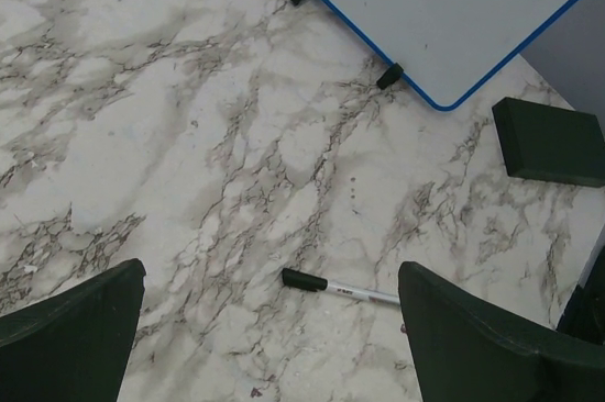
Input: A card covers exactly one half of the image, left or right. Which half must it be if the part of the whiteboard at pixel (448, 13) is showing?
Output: left
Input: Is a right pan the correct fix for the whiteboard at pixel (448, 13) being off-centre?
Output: yes
